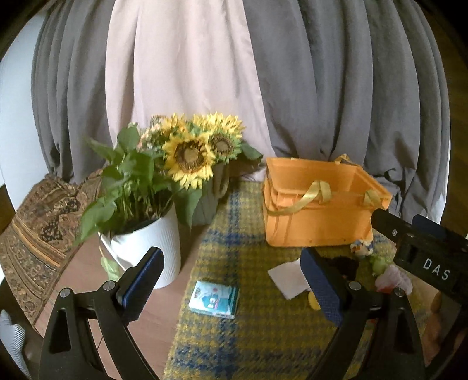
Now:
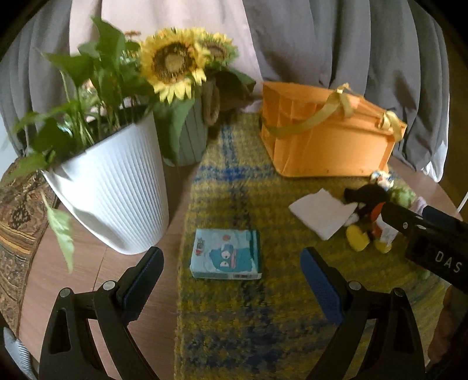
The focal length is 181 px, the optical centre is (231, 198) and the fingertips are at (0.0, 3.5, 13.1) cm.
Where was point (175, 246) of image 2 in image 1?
[182, 289]
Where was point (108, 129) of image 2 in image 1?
[142, 207]
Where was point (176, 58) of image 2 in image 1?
[192, 153]
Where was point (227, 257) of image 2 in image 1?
[213, 302]
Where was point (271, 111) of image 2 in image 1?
[267, 192]
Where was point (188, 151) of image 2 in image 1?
[200, 217]
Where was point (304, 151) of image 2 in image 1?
[288, 228]
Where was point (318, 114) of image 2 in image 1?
[298, 202]
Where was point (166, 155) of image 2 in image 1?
[182, 223]
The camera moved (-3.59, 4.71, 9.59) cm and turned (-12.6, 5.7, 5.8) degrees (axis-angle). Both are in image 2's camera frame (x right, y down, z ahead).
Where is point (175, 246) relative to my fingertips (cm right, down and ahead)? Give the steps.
Same point in image 1: (182, 289)
Lens distortion: too large to triangulate
Estimated depth ~ 21.5 cm
Right of the camera ~ -7.1 cm
Down from the camera ~ 6.0 cm
Offset = (right, down, depth) - fingertips = (-7.1, 6.0, 21.5) - (0.0, 3.5, 13.1) = (-7.1, 2.5, 8.4) cm
Between the fingers? no
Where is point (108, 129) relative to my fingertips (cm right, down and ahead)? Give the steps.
Same point in image 1: (142, 207)
Lens distortion: too large to triangulate
Estimated depth ~ 14.5 cm
Right of the camera ~ -12.9 cm
Down from the camera ~ -7.3 cm
Offset = (right, down, depth) - fingertips = (-12.9, -7.3, 14.5) - (0.0, 3.5, 13.1) = (-12.9, -10.8, 1.4) cm
Between the fingers? no
